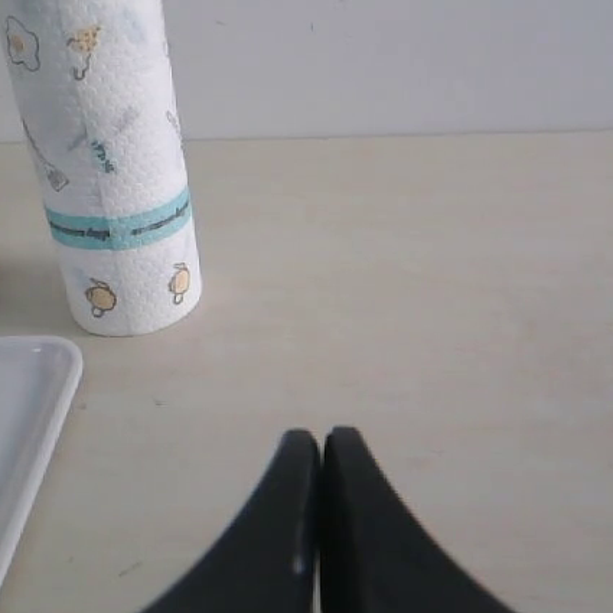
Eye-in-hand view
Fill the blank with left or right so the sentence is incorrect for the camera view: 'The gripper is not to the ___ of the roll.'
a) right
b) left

a

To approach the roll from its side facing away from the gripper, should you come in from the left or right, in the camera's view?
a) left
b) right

a

